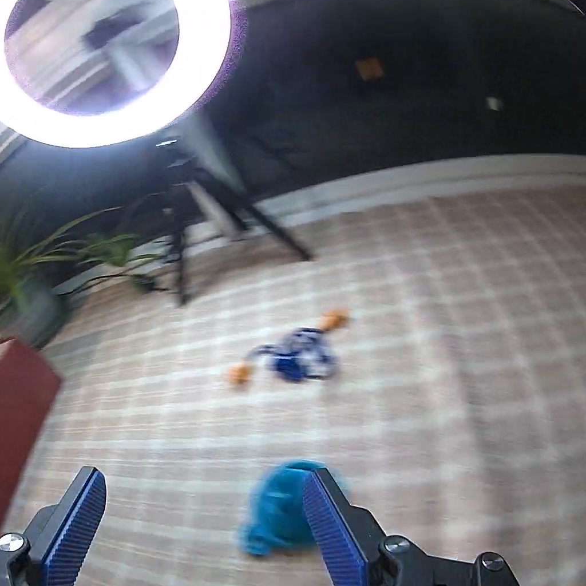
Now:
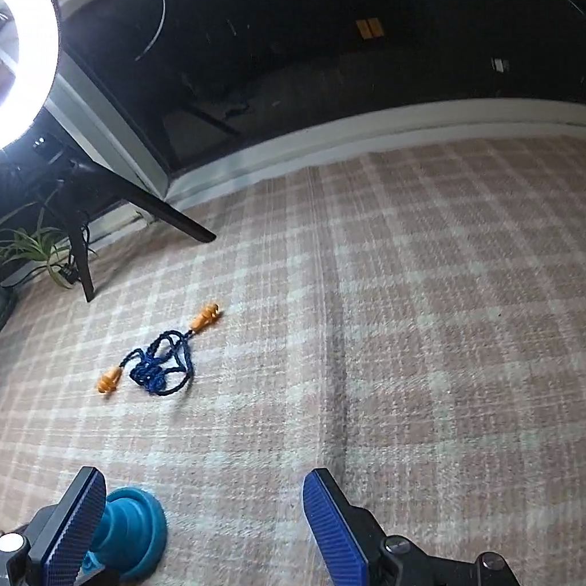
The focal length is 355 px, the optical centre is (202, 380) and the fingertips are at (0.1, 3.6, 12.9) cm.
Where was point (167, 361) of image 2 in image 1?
[301, 354]
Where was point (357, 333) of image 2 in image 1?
[465, 332]
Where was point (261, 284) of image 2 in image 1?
[375, 295]
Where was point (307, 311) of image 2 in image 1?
[425, 317]
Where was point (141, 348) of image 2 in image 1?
[268, 345]
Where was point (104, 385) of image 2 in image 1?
[238, 376]
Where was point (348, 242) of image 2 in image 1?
[436, 267]
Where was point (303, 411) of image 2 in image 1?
[442, 404]
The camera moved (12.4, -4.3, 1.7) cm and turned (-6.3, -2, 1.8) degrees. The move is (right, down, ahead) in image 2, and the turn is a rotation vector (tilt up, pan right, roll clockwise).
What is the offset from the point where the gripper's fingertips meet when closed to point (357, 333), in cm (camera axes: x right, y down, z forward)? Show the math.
Same point in image 1: (465, 332)
Lens distortion: too large to triangulate
Estimated depth ≈ 20.0 cm
Right of the camera ≈ 9.4 cm
Down from the camera ≈ -2.9 cm
From the fingertips = (right, down, depth) - fingertips = (9.4, -2.9, 20.0) - (0.1, 3.6, 12.9) = (9.3, -6.5, 7.1) cm
Would closing now pinch that exact spot? no
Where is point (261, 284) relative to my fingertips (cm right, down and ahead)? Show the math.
Same point in image 1: (375, 295)
Lens distortion: too large to triangulate
Estimated depth ≈ 26.6 cm
Right of the camera ≈ 4.6 cm
Down from the camera ≈ -7.5 cm
From the fingertips = (right, down, depth) - fingertips = (4.6, -7.5, 26.6) - (0.1, 3.6, 12.9) = (4.5, -11.1, 13.7) cm
Would closing now pinch that exact spot? no
